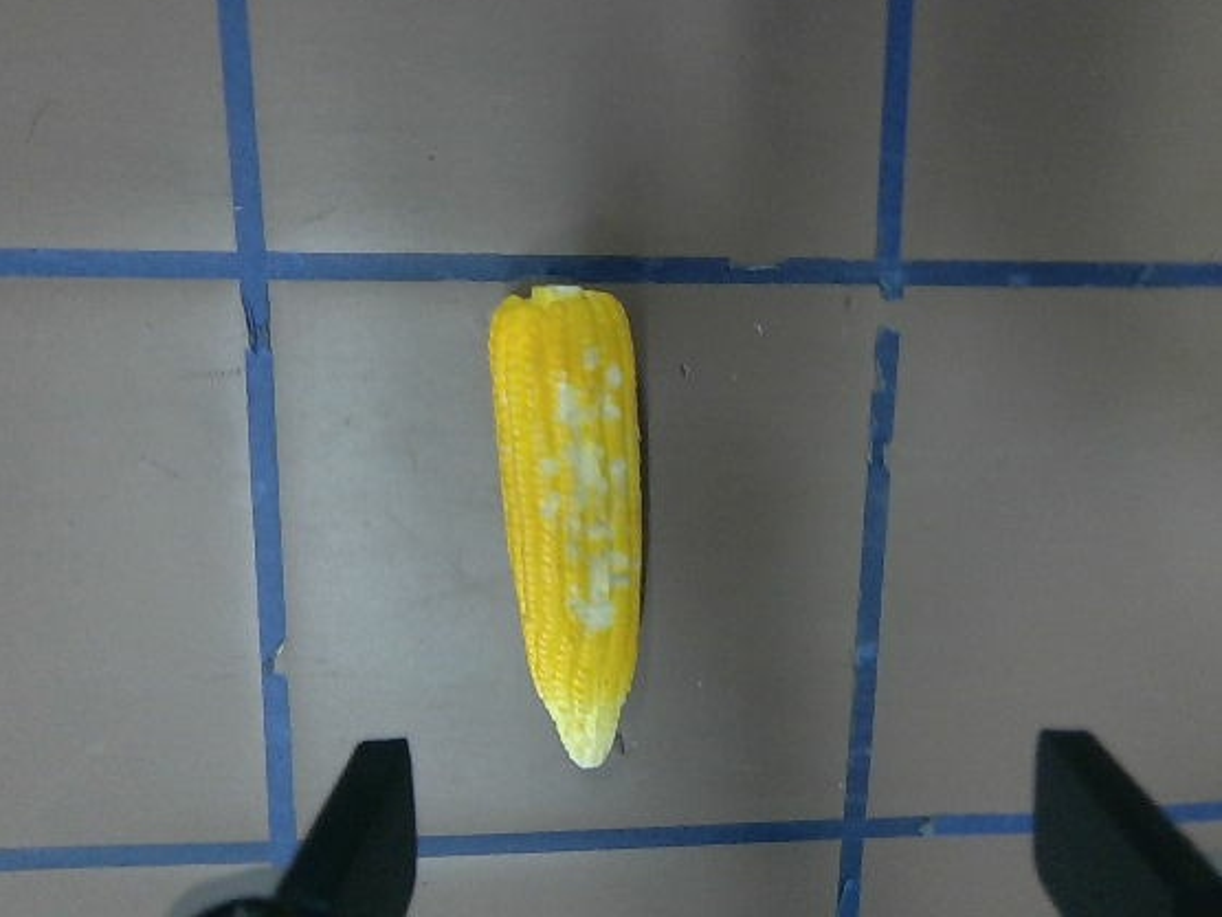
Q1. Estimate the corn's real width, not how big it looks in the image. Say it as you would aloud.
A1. five centimetres

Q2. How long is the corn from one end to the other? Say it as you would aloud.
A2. eighteen centimetres

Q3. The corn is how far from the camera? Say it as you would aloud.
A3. thirty-four centimetres

